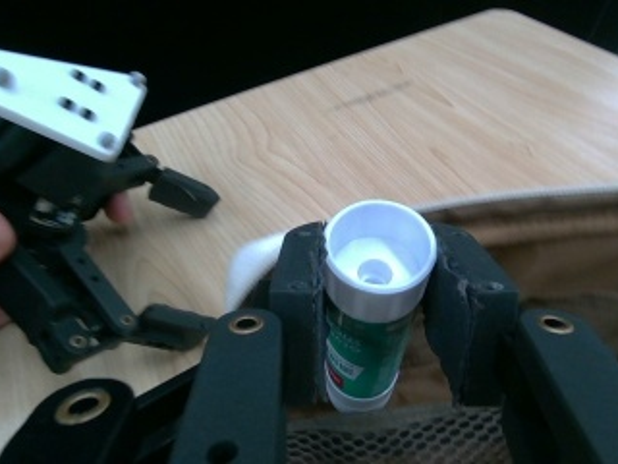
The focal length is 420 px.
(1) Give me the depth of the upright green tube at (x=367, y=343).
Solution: Roughly 100 millimetres.
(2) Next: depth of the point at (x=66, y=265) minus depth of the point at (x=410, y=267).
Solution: About 91 millimetres further away.
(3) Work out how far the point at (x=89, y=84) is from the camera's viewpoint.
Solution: Depth: 179 millimetres.
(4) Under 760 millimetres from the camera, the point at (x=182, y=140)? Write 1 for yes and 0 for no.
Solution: 1
